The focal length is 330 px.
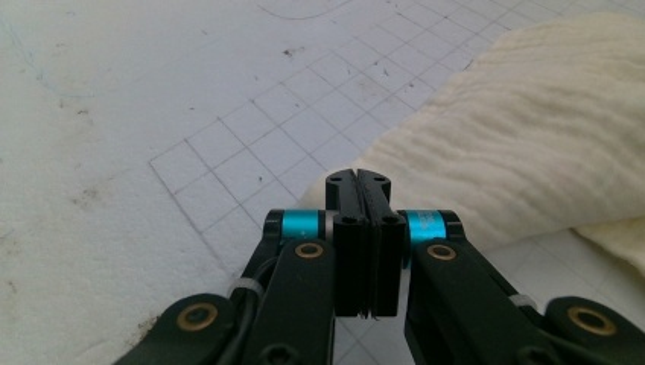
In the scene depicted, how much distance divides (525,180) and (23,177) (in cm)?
20.7

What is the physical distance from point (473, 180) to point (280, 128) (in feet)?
0.30

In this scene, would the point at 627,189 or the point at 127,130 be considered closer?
the point at 627,189

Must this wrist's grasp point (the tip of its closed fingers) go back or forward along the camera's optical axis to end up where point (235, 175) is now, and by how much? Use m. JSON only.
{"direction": "forward", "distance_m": 0.037}

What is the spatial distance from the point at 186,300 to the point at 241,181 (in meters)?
0.09

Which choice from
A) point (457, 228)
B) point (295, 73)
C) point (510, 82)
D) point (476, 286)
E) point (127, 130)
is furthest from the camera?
point (295, 73)

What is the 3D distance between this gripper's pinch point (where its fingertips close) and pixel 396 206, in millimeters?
17

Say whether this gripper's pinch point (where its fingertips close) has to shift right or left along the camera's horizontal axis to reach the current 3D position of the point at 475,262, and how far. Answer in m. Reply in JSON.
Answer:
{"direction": "right", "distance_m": 0.021}

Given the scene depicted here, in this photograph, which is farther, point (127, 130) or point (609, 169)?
point (127, 130)

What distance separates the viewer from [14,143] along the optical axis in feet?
0.53

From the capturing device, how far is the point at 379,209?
0.272 ft

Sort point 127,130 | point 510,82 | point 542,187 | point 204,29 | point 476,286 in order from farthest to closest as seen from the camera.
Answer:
1. point 204,29
2. point 127,130
3. point 510,82
4. point 542,187
5. point 476,286

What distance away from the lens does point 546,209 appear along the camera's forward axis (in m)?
0.10

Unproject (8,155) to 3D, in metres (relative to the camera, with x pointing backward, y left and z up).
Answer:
(-0.157, 0.150, 0.013)

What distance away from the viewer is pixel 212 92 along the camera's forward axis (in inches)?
7.02

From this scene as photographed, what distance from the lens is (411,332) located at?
0.07m

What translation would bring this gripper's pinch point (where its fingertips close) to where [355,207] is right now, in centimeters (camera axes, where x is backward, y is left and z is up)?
(2.9, 0.1, 0.1)

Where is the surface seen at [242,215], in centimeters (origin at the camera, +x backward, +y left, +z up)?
(-14.0, 3.4, -1.4)

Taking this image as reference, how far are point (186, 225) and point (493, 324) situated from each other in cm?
12.0

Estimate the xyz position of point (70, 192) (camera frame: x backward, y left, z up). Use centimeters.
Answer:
(-14.6, 11.2, -0.4)

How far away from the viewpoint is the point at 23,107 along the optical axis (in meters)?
0.17

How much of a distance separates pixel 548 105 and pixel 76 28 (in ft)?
0.87

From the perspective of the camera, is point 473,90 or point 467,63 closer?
point 473,90

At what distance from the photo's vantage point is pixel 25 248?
13.2 centimetres

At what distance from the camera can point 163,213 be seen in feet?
0.46

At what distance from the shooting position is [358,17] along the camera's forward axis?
0.21 metres

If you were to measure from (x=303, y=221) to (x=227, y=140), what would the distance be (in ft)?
0.30
